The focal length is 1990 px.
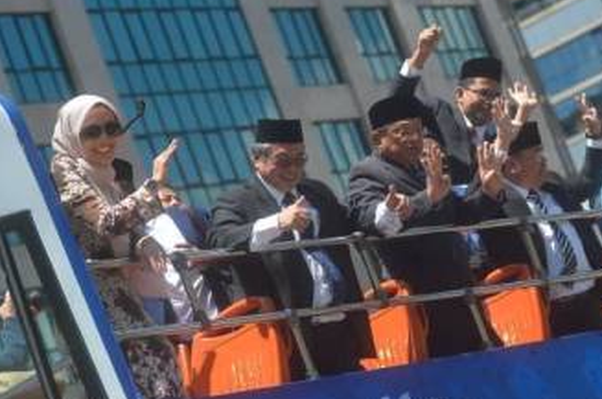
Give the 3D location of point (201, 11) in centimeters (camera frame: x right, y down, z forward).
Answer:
(-276, -522, 5567)

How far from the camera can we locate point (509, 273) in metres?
9.09

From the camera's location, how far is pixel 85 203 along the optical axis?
291 inches

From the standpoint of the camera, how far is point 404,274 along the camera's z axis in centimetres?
855

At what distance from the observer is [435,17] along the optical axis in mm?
63268

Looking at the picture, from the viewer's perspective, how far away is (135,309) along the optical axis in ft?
23.6

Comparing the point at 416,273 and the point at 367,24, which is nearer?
the point at 416,273

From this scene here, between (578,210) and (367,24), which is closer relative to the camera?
(578,210)

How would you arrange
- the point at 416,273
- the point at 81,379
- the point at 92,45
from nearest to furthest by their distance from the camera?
the point at 81,379 < the point at 416,273 < the point at 92,45

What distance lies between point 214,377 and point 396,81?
2746mm

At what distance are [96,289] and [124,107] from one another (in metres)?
44.7

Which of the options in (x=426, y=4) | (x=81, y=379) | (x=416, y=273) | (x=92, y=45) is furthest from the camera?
(x=426, y=4)

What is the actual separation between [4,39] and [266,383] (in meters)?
42.7

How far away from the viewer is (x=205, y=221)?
28.7ft

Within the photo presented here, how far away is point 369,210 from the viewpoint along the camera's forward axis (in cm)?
846

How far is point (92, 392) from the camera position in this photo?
6493 mm

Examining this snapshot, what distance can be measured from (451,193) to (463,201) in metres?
0.40

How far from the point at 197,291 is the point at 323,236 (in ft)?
1.93

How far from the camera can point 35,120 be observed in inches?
1902

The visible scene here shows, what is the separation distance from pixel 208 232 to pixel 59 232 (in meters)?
1.72

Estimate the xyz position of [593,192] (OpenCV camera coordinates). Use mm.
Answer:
(1558, -40, 10561)

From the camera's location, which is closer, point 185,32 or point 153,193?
point 153,193

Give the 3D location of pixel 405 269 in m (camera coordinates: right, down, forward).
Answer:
(0.45, 0.30, 8.56)
